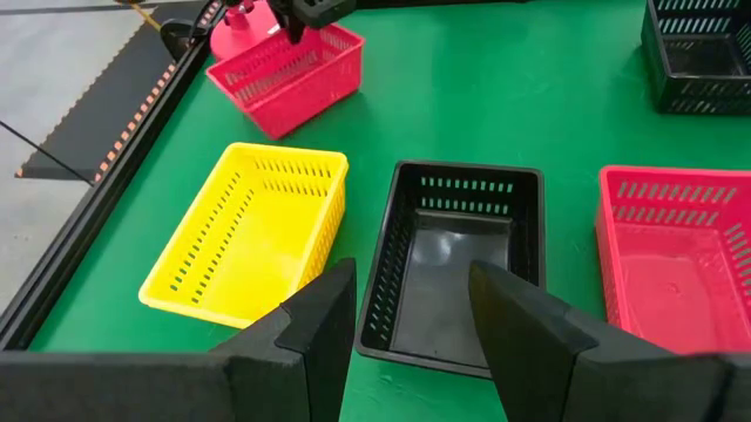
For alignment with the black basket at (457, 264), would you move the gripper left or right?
right
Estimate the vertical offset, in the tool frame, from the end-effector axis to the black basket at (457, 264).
Down 8.7 cm.
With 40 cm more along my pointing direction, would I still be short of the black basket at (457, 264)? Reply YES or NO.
NO.
